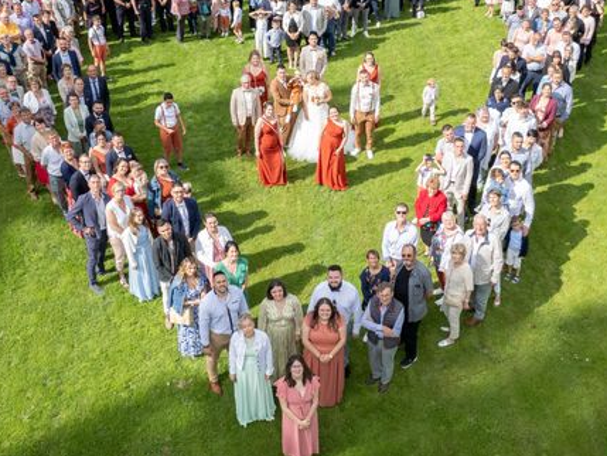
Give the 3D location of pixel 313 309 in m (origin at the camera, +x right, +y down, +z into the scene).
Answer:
(0.11, 0.96, 7.80)

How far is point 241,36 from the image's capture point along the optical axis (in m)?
17.4

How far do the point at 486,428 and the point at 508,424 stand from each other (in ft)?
0.96

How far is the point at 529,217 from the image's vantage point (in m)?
9.55

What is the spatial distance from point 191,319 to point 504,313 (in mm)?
4476

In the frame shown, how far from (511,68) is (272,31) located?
591 cm

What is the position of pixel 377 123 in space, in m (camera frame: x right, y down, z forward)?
(1.48, -2.11, 13.09)

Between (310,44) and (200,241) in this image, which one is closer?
(200,241)

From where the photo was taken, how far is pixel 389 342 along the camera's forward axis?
7959 mm

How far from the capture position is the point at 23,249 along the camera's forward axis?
35.8 feet

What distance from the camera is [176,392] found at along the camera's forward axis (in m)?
8.51

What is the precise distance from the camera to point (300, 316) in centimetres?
795

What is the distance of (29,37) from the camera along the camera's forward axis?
1389 centimetres

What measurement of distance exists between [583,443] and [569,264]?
331 centimetres

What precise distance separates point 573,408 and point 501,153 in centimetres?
387

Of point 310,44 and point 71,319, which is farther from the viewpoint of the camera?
point 310,44

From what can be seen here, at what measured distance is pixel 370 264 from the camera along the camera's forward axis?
8.31 m

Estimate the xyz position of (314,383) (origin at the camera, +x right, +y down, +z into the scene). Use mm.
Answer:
(118, 1657, 7087)

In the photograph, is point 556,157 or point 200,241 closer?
point 200,241

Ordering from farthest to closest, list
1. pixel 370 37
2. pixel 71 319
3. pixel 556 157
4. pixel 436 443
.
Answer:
pixel 370 37 → pixel 556 157 → pixel 71 319 → pixel 436 443

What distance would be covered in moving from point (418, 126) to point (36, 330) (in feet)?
27.7

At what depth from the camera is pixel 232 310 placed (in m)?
8.04

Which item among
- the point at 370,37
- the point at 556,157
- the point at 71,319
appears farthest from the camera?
the point at 370,37
